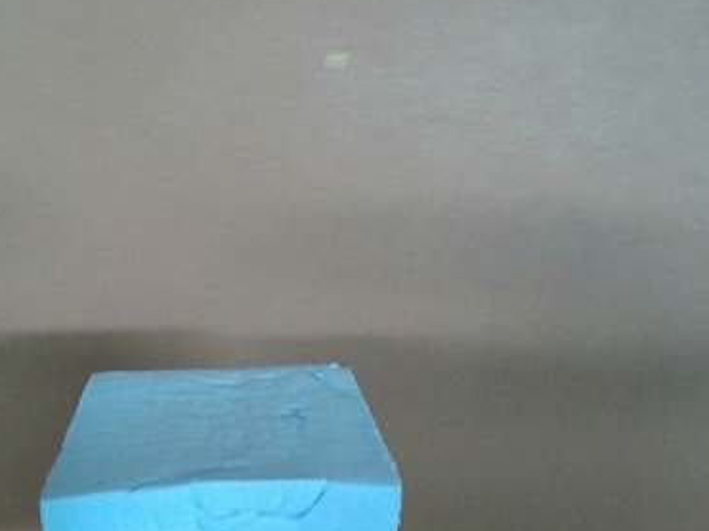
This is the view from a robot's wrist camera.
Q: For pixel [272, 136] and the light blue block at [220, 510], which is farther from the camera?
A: pixel [272, 136]
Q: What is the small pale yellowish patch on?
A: The plain greyish-brown surface
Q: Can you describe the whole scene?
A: A light blue block with creased, uneven faces sits at the bottom of the view, partly cut off by the edge of the photo. Behind it is a plain, greyish-brown surface with soft shadows. There is a tiny pale yellowish patch on that surface near the top.
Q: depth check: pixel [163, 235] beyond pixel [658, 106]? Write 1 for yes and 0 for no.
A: 0
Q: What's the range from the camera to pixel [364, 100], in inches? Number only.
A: 9.9
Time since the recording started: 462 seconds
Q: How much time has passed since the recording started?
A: 462 seconds have passed since the recording started.
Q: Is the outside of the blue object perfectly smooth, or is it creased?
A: It is creased and uneven.
